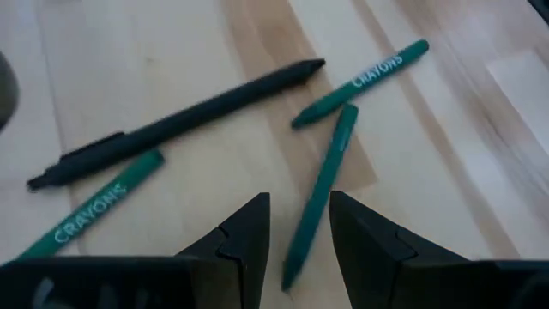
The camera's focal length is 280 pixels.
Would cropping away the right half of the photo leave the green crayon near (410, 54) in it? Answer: No
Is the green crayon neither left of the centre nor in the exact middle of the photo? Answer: Yes
